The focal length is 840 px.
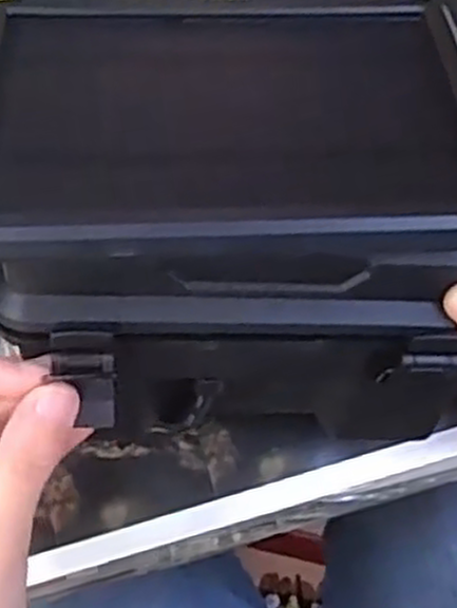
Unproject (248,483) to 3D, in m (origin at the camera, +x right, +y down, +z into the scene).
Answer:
(0.009, 0.081, 0.380)

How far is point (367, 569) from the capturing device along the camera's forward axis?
0.559 m

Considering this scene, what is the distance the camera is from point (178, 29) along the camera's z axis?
0.968 feet

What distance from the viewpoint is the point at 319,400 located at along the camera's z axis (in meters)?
0.331

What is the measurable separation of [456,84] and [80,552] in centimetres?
24.8

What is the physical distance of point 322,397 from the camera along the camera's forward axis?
32.8 centimetres

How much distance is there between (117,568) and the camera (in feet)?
1.232

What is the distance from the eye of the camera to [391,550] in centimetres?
55.2

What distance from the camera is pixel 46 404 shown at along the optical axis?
0.265 metres

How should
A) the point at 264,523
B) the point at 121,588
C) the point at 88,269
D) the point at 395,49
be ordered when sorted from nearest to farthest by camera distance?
the point at 88,269 < the point at 395,49 < the point at 264,523 < the point at 121,588

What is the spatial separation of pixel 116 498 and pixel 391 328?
0.164m

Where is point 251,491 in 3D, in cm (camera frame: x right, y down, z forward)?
(1.0, 8.4, 38.2)

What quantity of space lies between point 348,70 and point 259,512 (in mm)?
202

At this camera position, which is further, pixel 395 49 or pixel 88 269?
pixel 395 49

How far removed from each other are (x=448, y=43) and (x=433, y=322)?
0.317ft

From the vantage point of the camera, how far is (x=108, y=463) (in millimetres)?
378

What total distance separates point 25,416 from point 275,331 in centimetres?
8.5

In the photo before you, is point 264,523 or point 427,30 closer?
point 427,30

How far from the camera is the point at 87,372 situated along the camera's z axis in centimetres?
27.0

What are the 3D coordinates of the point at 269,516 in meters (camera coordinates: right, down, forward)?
(0.019, 0.097, 0.386)

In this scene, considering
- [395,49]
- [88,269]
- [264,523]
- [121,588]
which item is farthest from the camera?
[121,588]

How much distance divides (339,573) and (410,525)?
7.1cm
